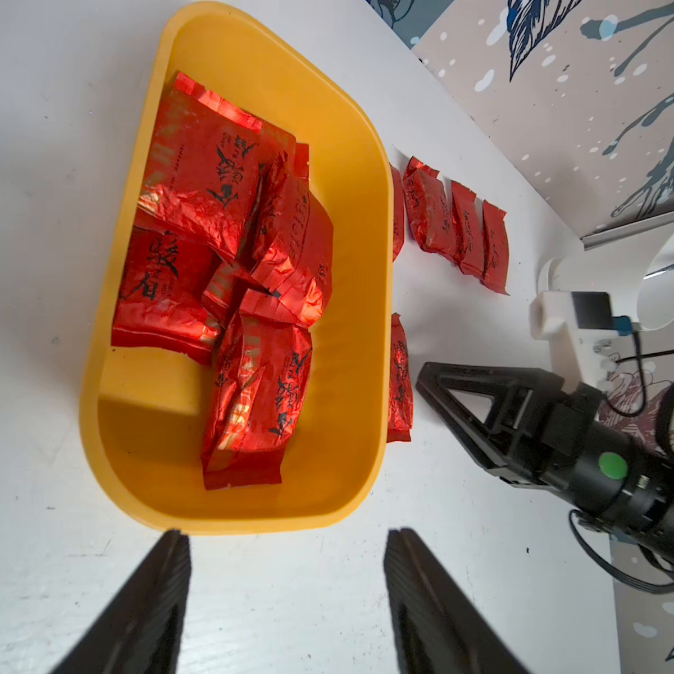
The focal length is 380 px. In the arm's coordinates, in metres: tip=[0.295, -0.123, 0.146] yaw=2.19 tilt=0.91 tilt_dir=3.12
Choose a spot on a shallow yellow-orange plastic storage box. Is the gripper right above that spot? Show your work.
Shallow yellow-orange plastic storage box: pixel (145, 399)
Spot straight below the gripper: (136, 478)
Error right in the image ≈ 0.001 m
Error up in the image ≈ 0.038 m
Image right, in the arm's axes = (cos(yaw), sin(yaw)) = (cos(2.19), sin(2.19)) = (-0.580, 0.814)
Image up, in the arm's axes = (-sin(yaw), cos(yaw)) = (-0.814, -0.580)
Move = error right × image right + error up × image up = 0.001 × (-0.580, 0.814) + 0.038 × (-0.814, -0.580) = (-0.032, -0.021) m
Goal = tip + move = (0.295, -0.123) + (-0.032, -0.021) = (0.263, -0.144) m
Distance to move = √((-0.032)² + (-0.021)²) = 0.038 m
Lined up (within 0.02 m)? 0.038 ≥ 0.02, so no
